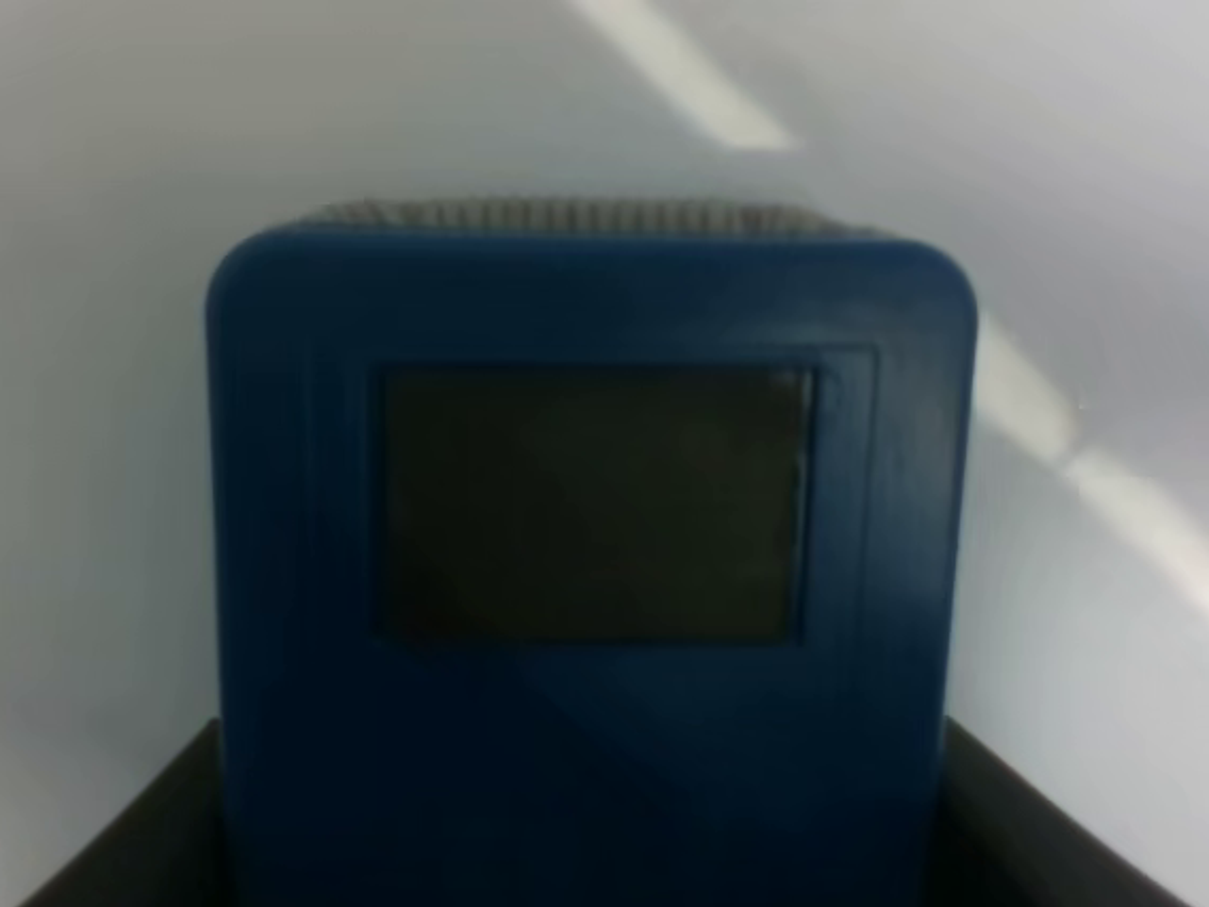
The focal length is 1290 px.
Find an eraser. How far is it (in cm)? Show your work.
Position in the image: (588, 639)
Opposite edges: (220, 614), (950, 614)
Span in pixels = 950 - 220 = 730 px
Physical span ≈ 5.7 cm
Depth = focal length · physical span / span in pixels = 1290 · 5.7 / 730 = 10.1 cm
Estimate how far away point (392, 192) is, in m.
0.141
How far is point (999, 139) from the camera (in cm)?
14.0
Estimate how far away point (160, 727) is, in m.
0.150
